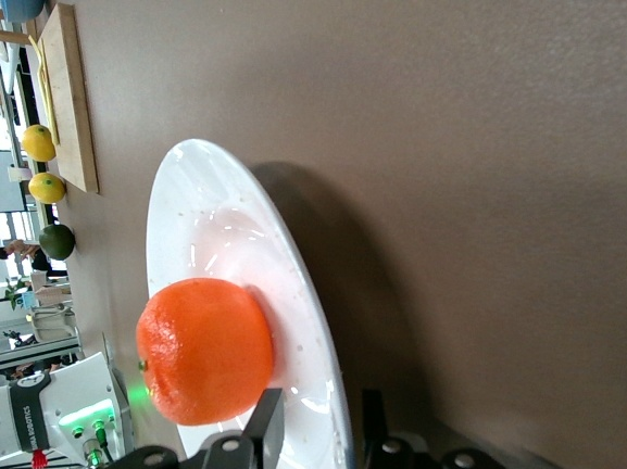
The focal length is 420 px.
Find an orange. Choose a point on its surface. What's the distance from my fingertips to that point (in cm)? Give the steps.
Where the fingertips would meet: at (322, 415), depth ≈ 16.4 cm
Orange: at (203, 333), depth ≈ 19.1 cm
Forward = object depth − fingertip depth = 19.1 − 16.4 = 2.7 cm
Right of the fingertips ≈ -5.6 cm
Down from the fingertips ≈ -2.7 cm
Straight-line distance = √(forward² + right² + down²) = √(2.7² + (-5.6)² + (-2.7)²) = 6.8 cm
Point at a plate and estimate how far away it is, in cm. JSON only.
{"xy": [215, 227], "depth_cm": 23.3}
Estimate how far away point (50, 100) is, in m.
0.731
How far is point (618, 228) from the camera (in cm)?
9.2
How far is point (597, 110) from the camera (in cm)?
9.1
